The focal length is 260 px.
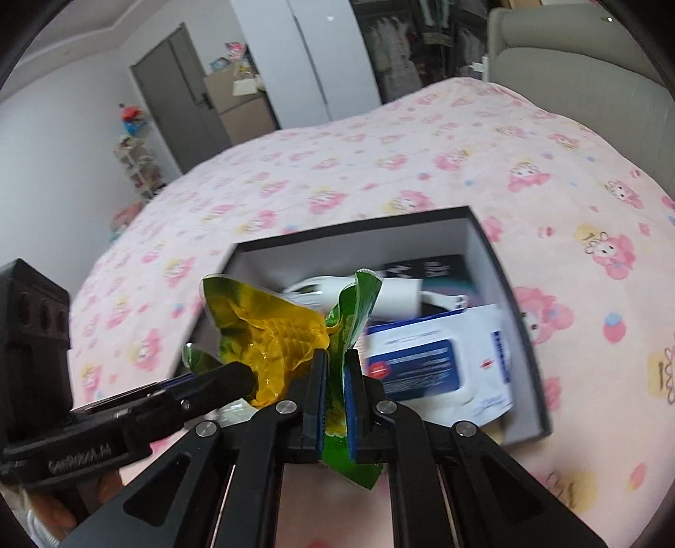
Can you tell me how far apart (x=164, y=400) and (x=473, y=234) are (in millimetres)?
295

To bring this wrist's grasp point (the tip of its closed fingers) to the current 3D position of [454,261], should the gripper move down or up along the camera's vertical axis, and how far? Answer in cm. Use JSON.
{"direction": "up", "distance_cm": 6.8}

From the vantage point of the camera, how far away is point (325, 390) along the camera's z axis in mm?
89

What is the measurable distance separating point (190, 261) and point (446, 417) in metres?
0.56

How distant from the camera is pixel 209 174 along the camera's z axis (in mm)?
1002

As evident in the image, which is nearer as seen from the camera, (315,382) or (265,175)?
(315,382)

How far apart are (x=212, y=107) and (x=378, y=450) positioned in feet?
9.62

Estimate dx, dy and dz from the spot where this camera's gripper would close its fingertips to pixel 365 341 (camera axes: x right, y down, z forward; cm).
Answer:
(2.7, 1.0, 9.3)

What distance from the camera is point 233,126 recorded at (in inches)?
70.04

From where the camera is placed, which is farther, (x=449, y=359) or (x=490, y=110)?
(x=490, y=110)

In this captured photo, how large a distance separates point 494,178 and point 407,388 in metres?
0.41

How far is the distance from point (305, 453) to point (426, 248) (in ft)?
0.90

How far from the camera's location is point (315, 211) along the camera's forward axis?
0.51 m

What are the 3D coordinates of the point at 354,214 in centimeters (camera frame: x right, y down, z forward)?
(3.8, -13.5, 46.3)

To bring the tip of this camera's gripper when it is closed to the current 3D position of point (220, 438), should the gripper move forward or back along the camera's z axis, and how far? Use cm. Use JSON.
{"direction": "back", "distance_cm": 6.6}

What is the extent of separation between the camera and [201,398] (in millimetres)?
100

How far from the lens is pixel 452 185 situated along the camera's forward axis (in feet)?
1.40

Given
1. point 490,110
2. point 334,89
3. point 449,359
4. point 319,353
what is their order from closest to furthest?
point 319,353, point 449,359, point 490,110, point 334,89

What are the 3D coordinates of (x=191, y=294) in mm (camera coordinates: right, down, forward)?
(-268, 11, 439)

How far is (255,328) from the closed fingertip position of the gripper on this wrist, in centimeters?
4.8

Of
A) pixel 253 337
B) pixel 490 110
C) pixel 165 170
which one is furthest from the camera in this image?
pixel 165 170

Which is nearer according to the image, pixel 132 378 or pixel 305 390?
pixel 305 390

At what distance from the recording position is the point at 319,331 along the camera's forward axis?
0.14 meters

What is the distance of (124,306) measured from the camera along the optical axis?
0.48 metres

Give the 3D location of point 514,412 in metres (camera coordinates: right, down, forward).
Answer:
(0.129, 0.089, 0.136)

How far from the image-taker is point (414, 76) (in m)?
1.30

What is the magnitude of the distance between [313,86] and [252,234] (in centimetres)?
161.6
